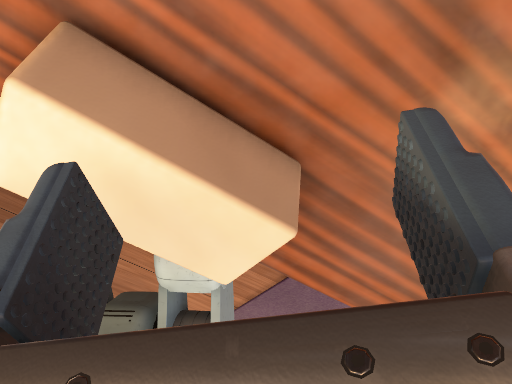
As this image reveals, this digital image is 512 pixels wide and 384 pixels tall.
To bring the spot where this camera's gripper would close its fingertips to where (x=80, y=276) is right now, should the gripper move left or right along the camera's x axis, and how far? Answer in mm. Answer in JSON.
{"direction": "left", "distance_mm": 46}

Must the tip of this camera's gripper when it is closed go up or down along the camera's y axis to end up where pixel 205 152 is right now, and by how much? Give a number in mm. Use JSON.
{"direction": "up", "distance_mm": 32}

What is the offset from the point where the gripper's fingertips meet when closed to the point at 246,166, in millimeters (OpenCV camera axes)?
(-5, -21, 246)

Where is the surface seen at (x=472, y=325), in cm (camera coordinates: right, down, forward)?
(3.2, 2.0, 6.0)

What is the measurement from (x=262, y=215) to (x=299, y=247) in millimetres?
208

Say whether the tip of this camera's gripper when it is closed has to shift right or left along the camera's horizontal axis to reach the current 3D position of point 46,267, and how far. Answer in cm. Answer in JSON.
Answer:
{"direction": "left", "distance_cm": 4.8}

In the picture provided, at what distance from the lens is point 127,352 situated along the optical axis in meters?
0.067

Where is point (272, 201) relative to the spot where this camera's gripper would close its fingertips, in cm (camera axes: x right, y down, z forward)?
(1.9, 1.1, 24.1)

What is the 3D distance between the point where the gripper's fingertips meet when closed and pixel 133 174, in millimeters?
223

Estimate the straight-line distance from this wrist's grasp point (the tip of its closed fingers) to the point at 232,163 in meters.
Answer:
0.238

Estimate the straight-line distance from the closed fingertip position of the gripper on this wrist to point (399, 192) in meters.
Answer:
0.048

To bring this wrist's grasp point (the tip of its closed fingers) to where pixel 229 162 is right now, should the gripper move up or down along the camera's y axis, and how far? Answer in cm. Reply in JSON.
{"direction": "up", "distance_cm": 2.4}

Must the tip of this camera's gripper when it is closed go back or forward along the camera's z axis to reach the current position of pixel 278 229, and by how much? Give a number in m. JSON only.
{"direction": "forward", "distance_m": 0.234}

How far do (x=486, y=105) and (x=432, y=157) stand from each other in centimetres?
31.8

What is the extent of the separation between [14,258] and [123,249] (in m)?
2.075

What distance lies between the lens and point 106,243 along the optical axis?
0.437 ft

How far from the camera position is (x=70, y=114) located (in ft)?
0.975

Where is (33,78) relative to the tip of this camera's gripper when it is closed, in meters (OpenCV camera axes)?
(-0.155, -0.078, 0.161)

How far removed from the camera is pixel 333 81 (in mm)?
363

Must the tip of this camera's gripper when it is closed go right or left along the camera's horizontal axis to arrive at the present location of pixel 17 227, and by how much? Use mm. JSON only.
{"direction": "left", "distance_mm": 56}
